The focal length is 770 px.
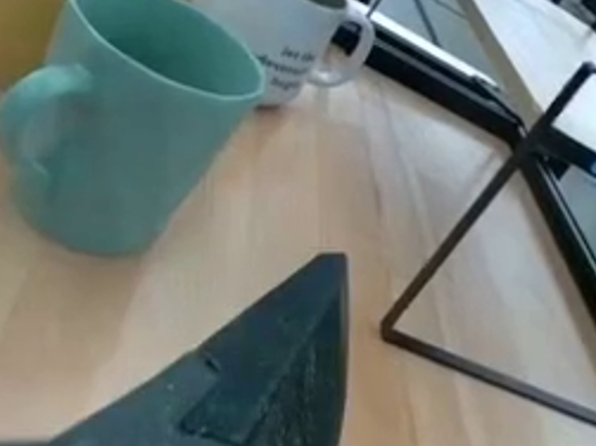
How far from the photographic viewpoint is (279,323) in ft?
0.271

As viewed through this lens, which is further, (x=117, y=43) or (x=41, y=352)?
(x=117, y=43)

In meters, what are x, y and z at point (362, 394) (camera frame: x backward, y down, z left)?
(-0.357, 0.078, -0.031)

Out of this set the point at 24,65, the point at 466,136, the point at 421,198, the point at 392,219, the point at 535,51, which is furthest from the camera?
the point at 466,136

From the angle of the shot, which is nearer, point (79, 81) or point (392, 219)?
point (79, 81)

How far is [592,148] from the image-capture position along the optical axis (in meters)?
0.337

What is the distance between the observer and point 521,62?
16.06 inches

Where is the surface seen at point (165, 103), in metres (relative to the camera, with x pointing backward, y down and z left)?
(-0.288, -0.044, 0.048)

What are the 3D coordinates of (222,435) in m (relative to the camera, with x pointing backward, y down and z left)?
(-0.063, 0.016, 0.006)

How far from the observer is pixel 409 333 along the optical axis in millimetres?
415

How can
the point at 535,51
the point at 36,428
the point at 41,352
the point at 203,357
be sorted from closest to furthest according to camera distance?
the point at 203,357, the point at 36,428, the point at 41,352, the point at 535,51

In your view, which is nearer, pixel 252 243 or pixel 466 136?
pixel 252 243

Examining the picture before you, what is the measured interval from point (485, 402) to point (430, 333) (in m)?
0.047

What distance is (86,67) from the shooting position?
0.284m

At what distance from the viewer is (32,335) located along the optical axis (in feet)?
0.956

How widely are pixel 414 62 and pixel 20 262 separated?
20.06 inches

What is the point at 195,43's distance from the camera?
0.351 m

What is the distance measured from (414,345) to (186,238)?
12.9 cm

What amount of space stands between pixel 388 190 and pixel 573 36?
0.208 meters

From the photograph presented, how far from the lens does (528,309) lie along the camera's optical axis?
20.02 inches

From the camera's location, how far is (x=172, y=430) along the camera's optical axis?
6.3 cm

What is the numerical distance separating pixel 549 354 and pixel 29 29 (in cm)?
35.0

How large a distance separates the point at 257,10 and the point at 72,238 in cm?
22.1
